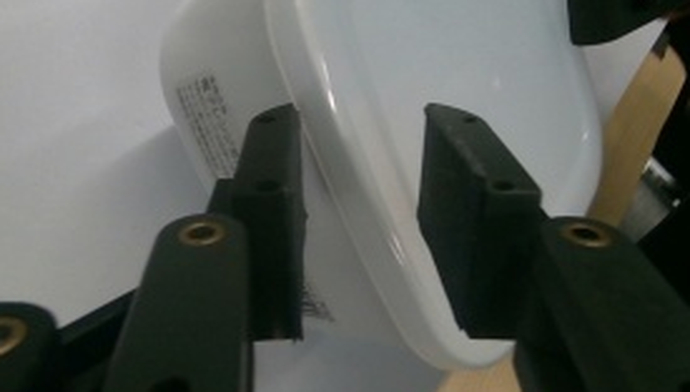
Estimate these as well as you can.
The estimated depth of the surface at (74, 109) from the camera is 163 mm.
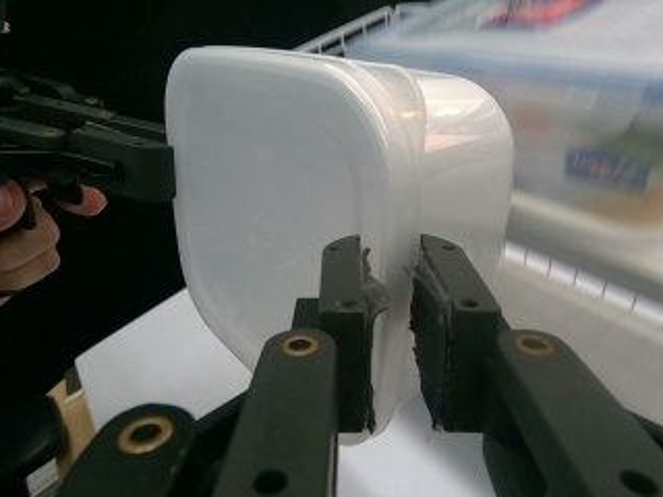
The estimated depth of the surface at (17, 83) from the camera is 217 mm.
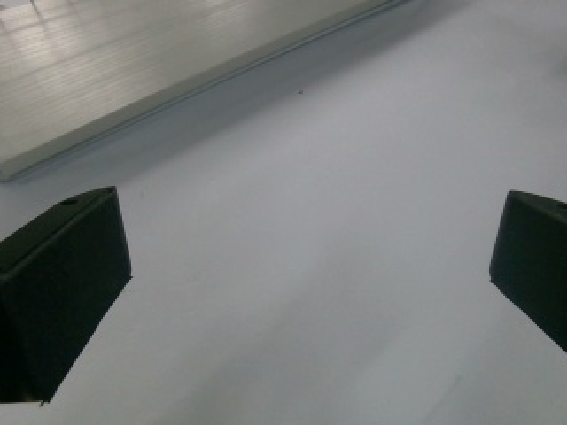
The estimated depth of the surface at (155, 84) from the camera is 233 mm.
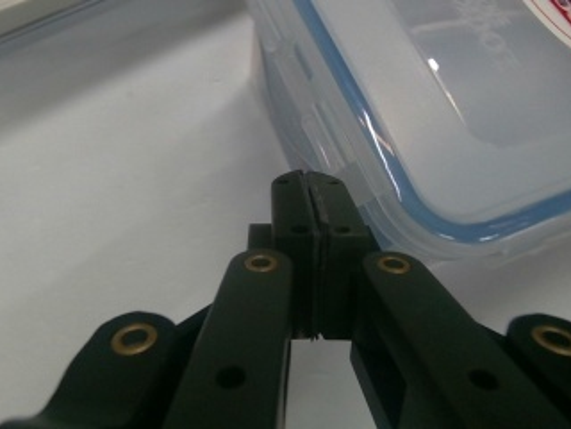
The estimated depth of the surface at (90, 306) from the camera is 130 mm.
